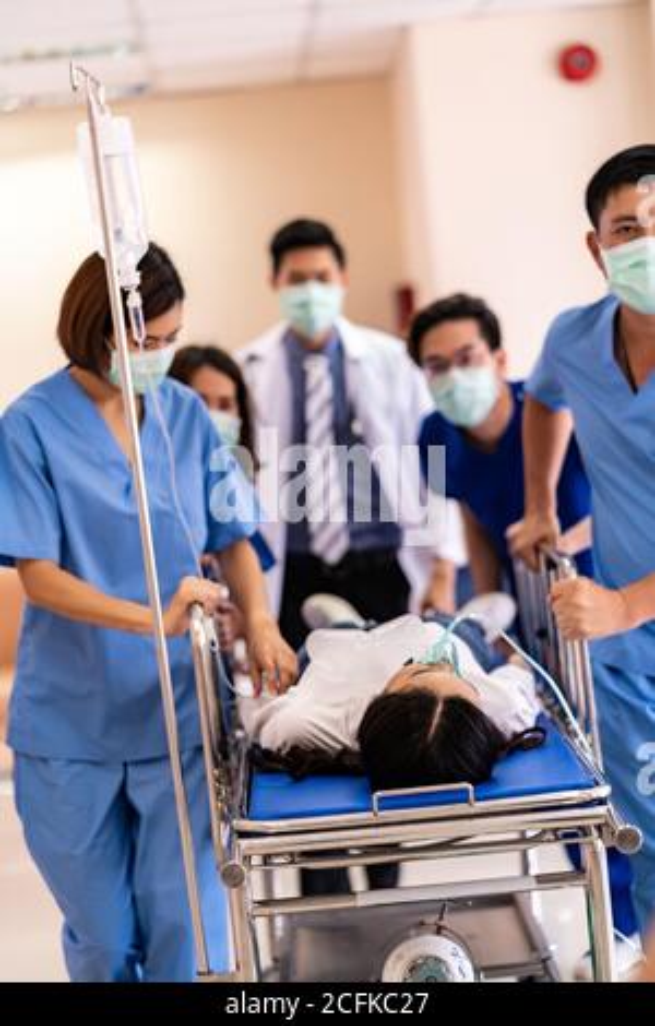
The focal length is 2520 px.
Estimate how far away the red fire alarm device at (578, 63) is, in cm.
466.3
